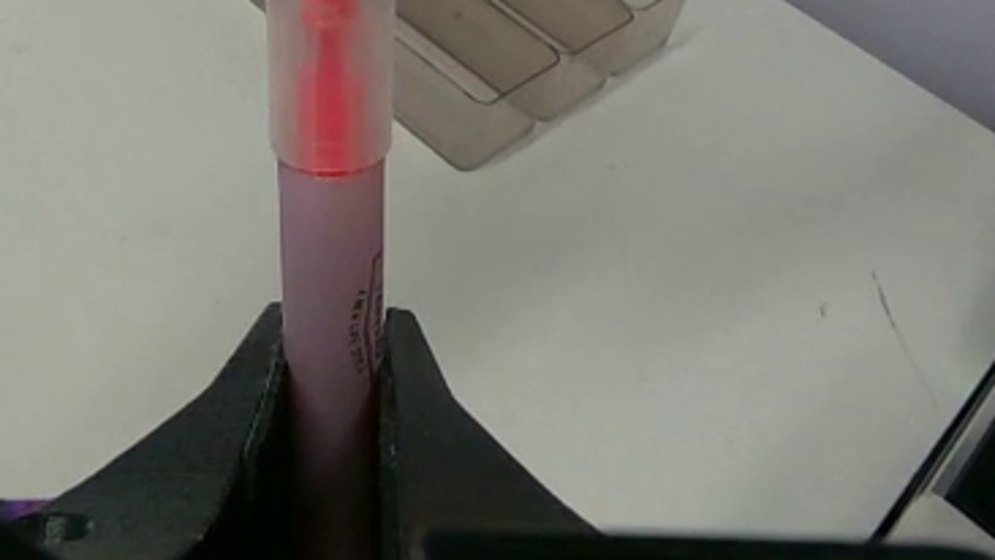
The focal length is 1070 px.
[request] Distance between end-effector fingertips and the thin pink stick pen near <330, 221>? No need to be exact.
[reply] around 5 centimeters
